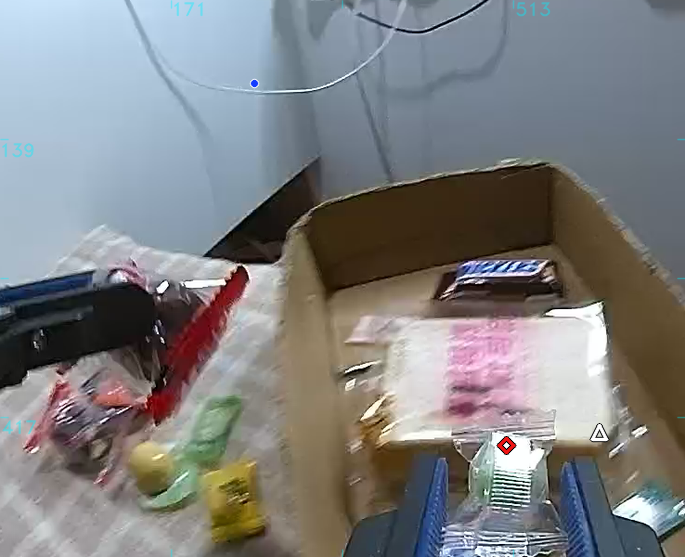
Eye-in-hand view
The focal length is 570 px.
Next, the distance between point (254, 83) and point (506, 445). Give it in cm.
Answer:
69.0 cm
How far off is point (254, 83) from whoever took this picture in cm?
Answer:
72.6 cm
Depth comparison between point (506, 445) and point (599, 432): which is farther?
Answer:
Point (599, 432)
